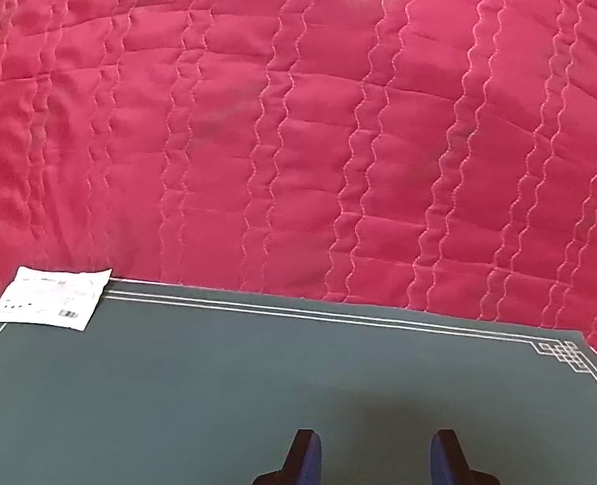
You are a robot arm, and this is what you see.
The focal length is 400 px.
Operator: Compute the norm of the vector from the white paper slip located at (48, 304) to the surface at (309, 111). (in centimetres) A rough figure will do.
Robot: Between the white paper slip located at (48, 304) and the surface at (309, 111), the distance is 35 centimetres.
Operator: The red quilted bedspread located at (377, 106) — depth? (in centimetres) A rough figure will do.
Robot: Looking through the camera, the red quilted bedspread located at (377, 106) is about 41 centimetres away.
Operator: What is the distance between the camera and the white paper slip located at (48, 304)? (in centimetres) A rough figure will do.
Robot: Along the camera's viewing axis, the white paper slip located at (48, 304) is 38 centimetres out.
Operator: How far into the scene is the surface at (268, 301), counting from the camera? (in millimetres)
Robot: The surface at (268, 301) lies at roughly 451 millimetres from the camera.
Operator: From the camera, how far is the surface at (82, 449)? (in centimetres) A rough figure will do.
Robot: The surface at (82, 449) appears at a camera distance of 23 centimetres.
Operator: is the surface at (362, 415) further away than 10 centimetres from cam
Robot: Yes
